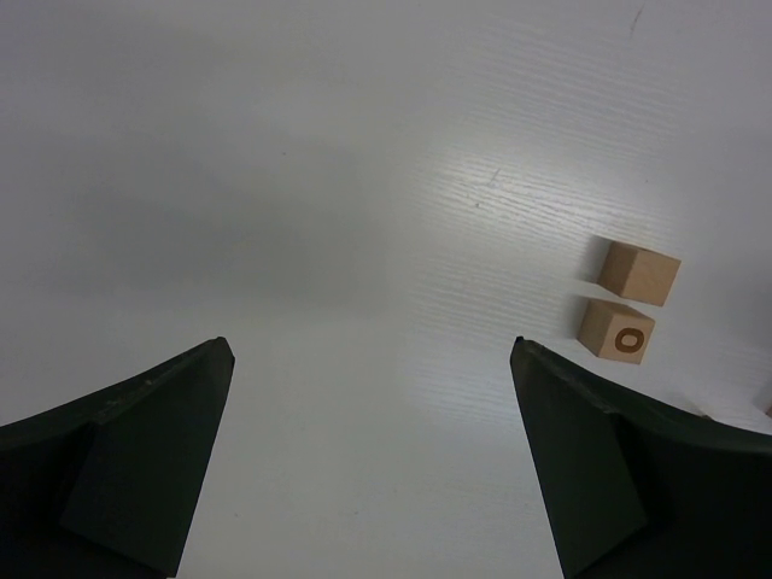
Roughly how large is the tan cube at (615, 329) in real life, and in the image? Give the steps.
Actual size ≈ 3.6 cm
Opposite edges: (606, 359), (624, 305)
Size in the image = √((624 − 606)² + (359 − 305)²) = 57 px
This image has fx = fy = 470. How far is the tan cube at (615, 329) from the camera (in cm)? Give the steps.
Distance = focal length × actual size / size in the image = 470 × 3.6 / 57 = 29.7 cm
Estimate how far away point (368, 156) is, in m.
0.276
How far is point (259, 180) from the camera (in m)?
0.275
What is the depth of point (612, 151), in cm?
28.4
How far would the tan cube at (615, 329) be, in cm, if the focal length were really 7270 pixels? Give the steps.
Distance = focal length × actual size / size in the image = 7270 × 3.6 / 57 = 459.2 cm
